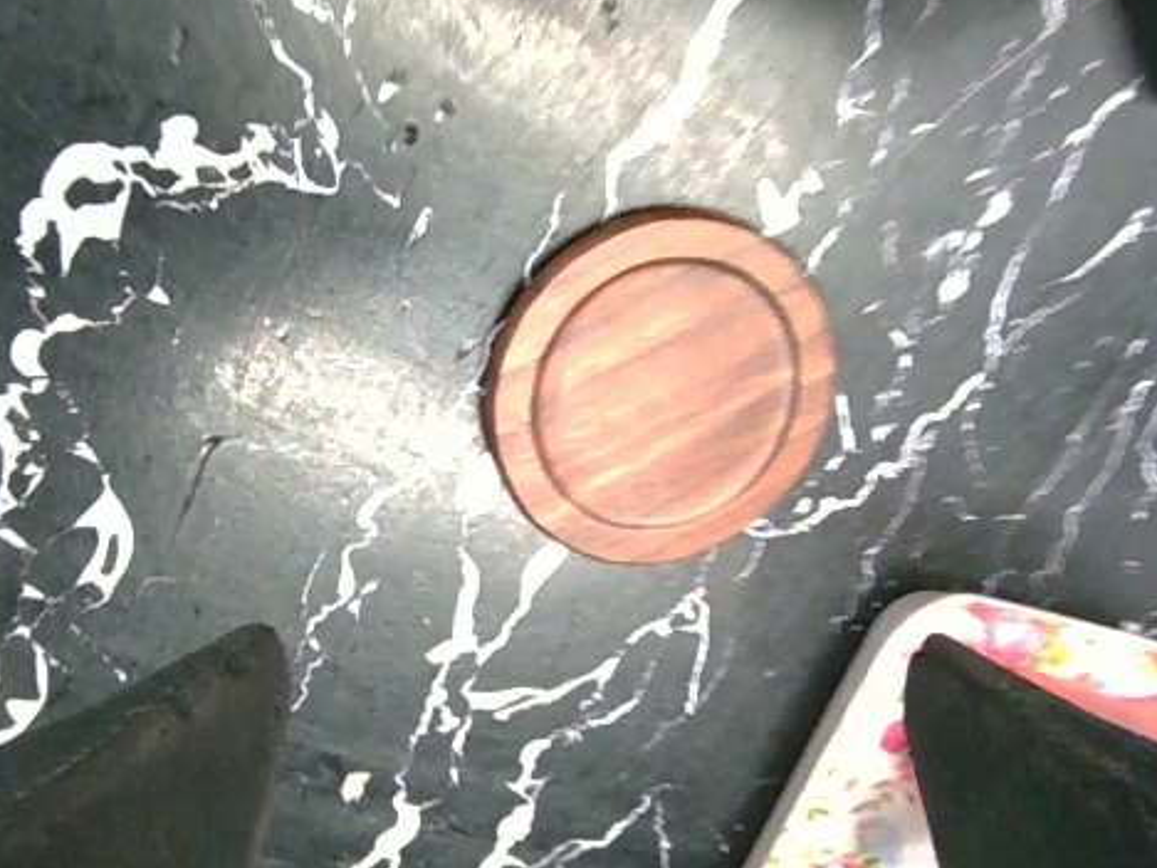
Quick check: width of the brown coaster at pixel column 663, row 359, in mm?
88
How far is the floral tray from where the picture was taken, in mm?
358
